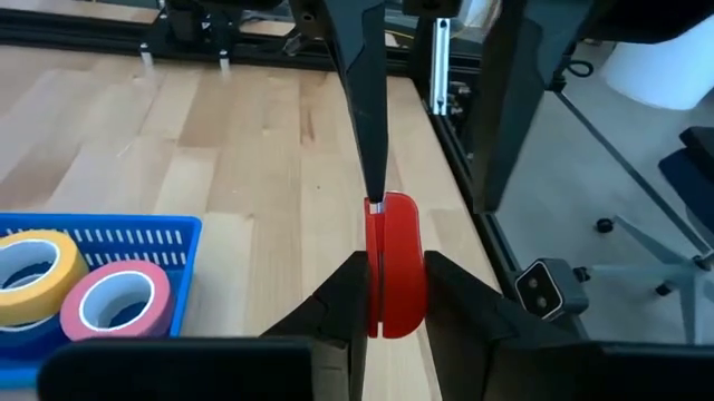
Of the red stapler @ x=397, y=267 and the point at x=121, y=283, the one with the larger depth is the point at x=121, y=283.
The vector from the point at x=121, y=283 to the red stapler @ x=397, y=267 has a length of 23.3 cm.
The direct distance between the point at x=13, y=208 and the point at x=107, y=217 works out to 13.9 cm.
The point at x=471, y=70 lies at a distance from the point at x=397, y=72 of about 13.5 cm.
Between the point at x=172, y=329 and the point at x=349, y=241, the distance is 18.0 cm.
In this image, the depth of the point at x=397, y=72 is roughly 61.6 cm.
